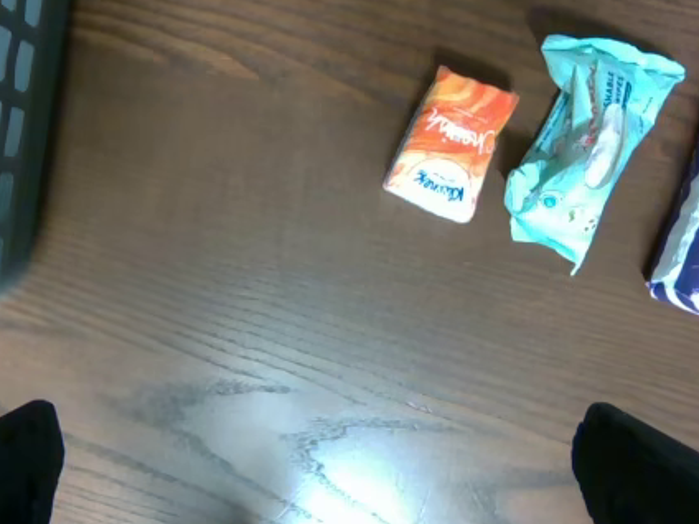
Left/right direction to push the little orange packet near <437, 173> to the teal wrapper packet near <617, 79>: right.
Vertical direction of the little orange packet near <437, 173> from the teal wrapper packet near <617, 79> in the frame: down
